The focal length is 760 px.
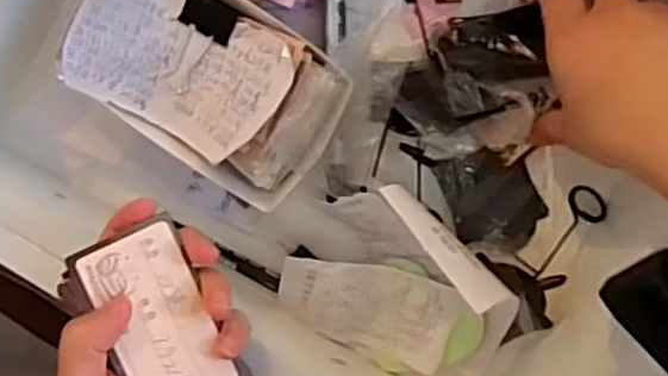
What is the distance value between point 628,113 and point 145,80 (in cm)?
24.6

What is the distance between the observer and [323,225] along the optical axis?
0.46 m

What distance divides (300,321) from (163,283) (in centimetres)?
13.1

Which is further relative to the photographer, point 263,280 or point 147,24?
point 263,280

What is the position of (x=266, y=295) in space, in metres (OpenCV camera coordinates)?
(-0.042, 0.065, 0.462)

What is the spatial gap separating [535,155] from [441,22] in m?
0.10

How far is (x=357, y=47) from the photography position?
17.80 inches

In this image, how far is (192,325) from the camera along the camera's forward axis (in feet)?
1.17

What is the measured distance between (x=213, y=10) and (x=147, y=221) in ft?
0.43

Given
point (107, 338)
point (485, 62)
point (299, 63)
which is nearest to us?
point (107, 338)

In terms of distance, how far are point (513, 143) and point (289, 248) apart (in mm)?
144

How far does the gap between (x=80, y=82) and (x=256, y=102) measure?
10.3 cm

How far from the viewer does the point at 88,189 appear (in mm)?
461

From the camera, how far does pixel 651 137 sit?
33.6 cm

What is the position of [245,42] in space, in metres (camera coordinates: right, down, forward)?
(-0.049, -0.081, 0.416)

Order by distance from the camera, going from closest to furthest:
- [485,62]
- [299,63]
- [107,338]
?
[107,338] → [299,63] → [485,62]

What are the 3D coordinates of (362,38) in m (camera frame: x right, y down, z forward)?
(0.016, -0.088, 0.453)

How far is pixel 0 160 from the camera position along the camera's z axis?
0.44 metres

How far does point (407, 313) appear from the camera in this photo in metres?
0.46

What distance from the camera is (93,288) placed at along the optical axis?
339 millimetres

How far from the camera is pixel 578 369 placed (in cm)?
39.8

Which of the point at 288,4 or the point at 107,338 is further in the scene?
the point at 288,4

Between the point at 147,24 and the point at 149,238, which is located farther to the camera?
the point at 147,24
